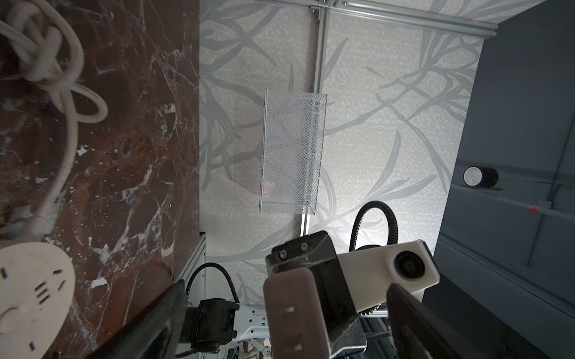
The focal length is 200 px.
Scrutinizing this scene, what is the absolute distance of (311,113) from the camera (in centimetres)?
66.2

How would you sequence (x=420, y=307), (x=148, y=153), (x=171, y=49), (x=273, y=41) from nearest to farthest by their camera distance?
(x=420, y=307)
(x=148, y=153)
(x=171, y=49)
(x=273, y=41)

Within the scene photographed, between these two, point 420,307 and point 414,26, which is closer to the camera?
point 420,307

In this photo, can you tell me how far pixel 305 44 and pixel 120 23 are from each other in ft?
1.689

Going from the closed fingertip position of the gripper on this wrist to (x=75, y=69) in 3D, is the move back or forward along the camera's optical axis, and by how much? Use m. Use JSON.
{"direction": "forward", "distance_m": 0.070}

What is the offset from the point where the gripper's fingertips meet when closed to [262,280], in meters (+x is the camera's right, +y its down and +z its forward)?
(-0.095, 0.326, 0.708)

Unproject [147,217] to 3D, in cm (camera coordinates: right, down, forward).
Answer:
(-24.9, 6.4, 36.2)

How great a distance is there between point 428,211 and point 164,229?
913 mm

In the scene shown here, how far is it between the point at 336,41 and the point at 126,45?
58.6cm

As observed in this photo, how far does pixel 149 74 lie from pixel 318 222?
64.6 centimetres

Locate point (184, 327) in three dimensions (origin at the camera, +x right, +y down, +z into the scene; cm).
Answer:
(-21.2, 28.9, 41.9)

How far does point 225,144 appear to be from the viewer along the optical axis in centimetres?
68.1

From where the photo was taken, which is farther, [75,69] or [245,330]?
[245,330]

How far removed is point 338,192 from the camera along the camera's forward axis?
759 mm

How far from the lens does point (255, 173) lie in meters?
0.713

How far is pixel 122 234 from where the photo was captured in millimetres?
297

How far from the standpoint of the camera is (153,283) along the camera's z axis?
0.396 m

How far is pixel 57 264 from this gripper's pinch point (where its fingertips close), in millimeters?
215

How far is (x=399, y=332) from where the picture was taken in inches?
3.29

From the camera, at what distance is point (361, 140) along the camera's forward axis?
0.728 m

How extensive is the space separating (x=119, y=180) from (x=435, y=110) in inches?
36.54

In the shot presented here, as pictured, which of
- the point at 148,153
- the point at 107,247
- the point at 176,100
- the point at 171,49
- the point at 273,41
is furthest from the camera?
the point at 273,41

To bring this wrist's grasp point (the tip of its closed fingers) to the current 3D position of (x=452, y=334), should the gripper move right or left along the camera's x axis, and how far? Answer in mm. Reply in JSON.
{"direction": "right", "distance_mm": 54}

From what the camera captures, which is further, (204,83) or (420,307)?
(204,83)

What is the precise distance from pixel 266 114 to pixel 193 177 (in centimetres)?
26.9

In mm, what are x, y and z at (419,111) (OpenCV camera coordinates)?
(481, -227, 728)

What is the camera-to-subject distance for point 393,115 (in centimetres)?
72.3
